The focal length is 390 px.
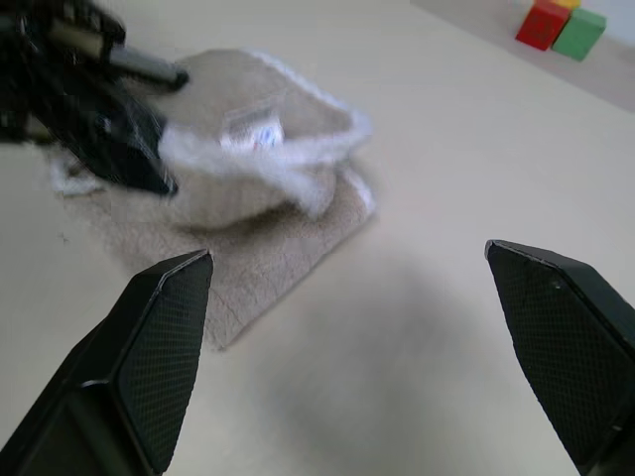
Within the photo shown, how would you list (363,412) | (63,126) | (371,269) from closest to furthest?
(63,126)
(363,412)
(371,269)

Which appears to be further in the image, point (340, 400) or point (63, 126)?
point (340, 400)

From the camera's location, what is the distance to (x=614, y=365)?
0.197ft

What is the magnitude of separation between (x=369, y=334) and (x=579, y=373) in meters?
0.128

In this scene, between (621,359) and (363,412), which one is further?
(363,412)

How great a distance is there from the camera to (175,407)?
0.239ft

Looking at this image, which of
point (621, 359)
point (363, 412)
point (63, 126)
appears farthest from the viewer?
point (363, 412)

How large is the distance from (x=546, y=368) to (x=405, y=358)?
11.2 centimetres

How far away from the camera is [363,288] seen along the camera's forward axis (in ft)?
0.688

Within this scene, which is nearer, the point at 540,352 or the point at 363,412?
the point at 540,352

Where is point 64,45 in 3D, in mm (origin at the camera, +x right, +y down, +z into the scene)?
(-93, -72, 145)

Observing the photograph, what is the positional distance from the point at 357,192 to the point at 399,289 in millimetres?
73

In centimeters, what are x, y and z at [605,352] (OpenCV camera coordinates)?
(4.6, 1.8, 6.2)

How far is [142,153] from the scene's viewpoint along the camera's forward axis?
12.8cm

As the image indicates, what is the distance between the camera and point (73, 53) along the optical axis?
0.477 feet

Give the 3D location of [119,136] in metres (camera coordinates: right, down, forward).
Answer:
(-0.064, -0.033, 0.128)

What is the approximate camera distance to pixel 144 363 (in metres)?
0.064

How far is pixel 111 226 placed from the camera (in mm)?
210

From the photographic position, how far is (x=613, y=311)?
6.5 centimetres

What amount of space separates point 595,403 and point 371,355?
126 mm

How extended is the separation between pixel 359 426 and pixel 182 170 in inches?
4.87

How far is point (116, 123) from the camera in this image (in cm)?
12.8
